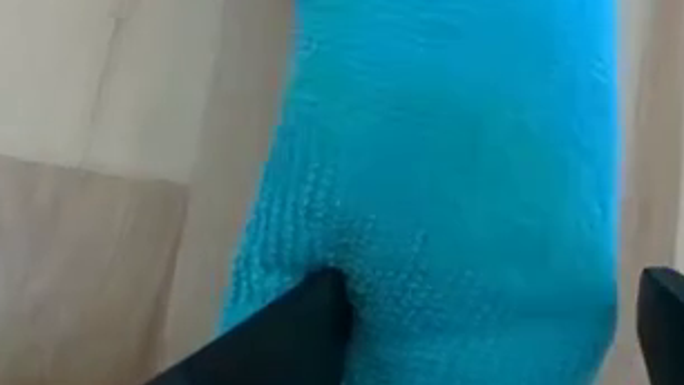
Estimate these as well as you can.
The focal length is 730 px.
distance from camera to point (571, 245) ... 10 centimetres.
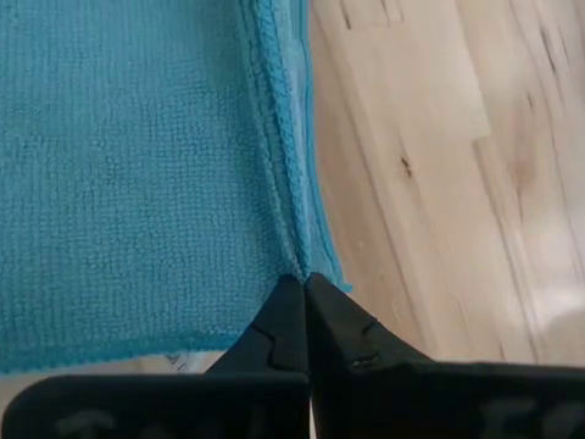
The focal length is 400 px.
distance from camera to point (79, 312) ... 11 centimetres.
